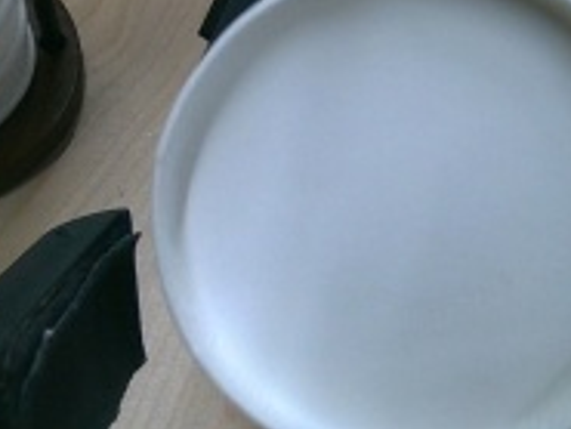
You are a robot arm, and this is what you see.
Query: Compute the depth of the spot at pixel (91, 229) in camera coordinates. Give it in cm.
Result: 8.8 cm
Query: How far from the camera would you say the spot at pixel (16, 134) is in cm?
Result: 20.6 cm
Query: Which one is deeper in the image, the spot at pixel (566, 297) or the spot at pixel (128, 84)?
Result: the spot at pixel (128, 84)
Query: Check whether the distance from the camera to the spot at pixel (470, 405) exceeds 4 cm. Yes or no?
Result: yes
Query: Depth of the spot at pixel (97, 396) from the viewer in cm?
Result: 8.1 cm
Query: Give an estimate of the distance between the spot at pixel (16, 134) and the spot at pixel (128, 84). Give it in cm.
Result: 4.4 cm
